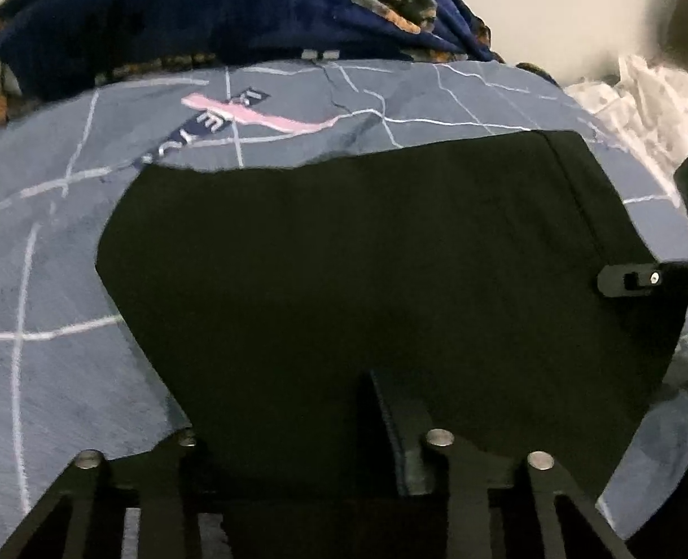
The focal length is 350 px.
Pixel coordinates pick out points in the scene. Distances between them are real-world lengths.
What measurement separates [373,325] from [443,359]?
0.031 m

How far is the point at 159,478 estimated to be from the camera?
2.35 inches

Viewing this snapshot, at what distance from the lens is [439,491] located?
6.4 centimetres

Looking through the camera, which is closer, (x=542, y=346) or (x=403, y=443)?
(x=403, y=443)

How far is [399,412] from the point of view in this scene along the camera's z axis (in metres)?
0.090

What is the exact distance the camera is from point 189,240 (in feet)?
0.431

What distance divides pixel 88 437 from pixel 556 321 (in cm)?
21.2

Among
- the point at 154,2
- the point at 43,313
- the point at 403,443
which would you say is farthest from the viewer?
the point at 154,2

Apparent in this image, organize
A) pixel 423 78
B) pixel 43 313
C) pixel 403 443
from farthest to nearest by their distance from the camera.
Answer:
pixel 423 78 > pixel 43 313 > pixel 403 443

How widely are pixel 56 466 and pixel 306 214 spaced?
0.153 metres

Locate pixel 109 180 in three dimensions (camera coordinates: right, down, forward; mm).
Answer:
(-143, -62, 172)

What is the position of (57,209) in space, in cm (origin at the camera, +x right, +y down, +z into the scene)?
(-17.0, -4.3, 15.2)

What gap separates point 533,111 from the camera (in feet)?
1.270

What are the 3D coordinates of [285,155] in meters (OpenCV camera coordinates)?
(-0.036, -0.079, 0.210)

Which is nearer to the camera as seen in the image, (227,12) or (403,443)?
(403,443)

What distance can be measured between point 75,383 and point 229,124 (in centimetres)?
19.8

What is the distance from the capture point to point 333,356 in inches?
4.75

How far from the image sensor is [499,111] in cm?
34.4

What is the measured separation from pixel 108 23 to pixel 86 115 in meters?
0.101

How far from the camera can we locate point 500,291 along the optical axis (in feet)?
0.491

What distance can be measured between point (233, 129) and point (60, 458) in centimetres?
22.6

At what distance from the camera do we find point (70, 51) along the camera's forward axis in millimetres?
194

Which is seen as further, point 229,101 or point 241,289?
point 229,101
